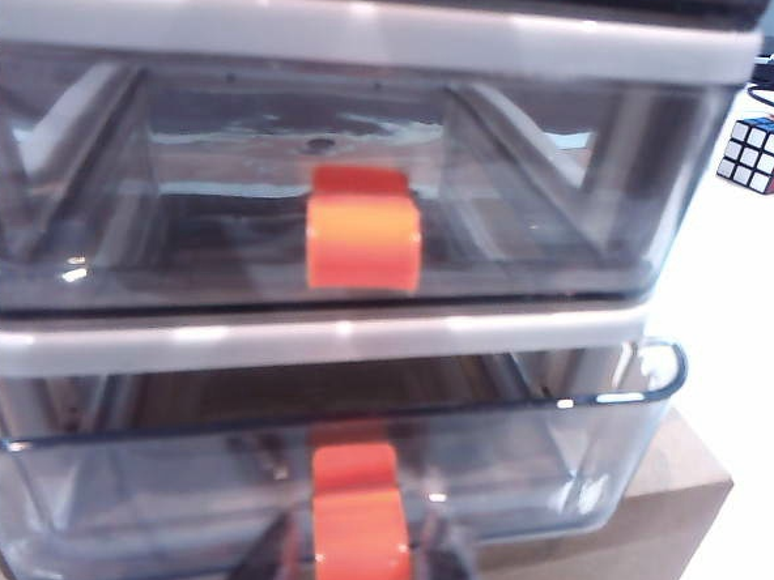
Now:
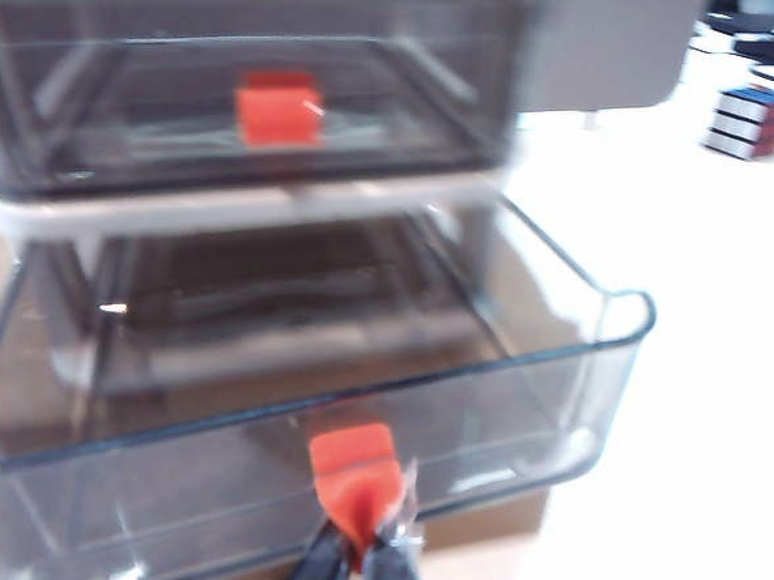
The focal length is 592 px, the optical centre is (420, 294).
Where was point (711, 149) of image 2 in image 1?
[726, 179]
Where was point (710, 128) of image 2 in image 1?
[724, 157]
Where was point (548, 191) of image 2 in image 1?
hidden
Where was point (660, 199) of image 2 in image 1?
[681, 231]
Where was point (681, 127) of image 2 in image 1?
hidden
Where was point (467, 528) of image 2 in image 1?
out of view
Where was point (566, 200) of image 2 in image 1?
hidden
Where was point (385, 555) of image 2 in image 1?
on the gripper
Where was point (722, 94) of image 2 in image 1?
[737, 122]
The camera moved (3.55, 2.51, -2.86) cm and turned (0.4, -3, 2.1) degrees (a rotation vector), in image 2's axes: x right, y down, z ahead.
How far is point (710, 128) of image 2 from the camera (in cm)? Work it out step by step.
In image 1: (724, 157)
Lens distortion: small
Corrected for the turn = (724, 157) rotated by (-0.4, 3, -2.1) degrees = (758, 146)
Shift in x = 758 − 710 = 48 px
Pixels from centre = 758 − 420 = 338 px
Depth = (focal length × move right − pixels from centre × move ahead) / shift = (592 × 3.55 − 338 × (-2.86)) / 48 = (2101.6 − (-966.68)) / 48 = 3068.28 / 48 = 63.9 cm
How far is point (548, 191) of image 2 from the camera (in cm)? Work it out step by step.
In image 1: hidden, so can't triangulate
Estimated depth ≈ 53.8 cm
